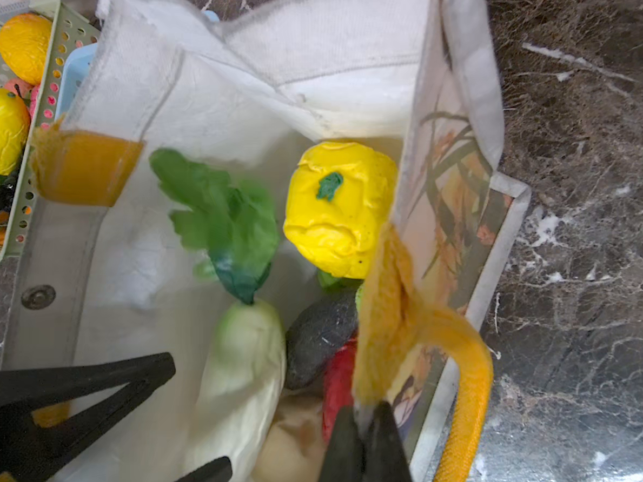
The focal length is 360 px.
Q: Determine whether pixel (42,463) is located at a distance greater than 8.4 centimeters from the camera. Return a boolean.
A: True
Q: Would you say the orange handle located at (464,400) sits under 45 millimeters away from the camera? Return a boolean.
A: False
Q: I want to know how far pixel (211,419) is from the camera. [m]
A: 0.238 meters.
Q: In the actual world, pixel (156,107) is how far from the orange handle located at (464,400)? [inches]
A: ~6.9 inches
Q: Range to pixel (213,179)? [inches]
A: 8.4 inches from the camera.
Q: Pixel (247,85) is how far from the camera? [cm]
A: Estimated at 16.9 centimeters.
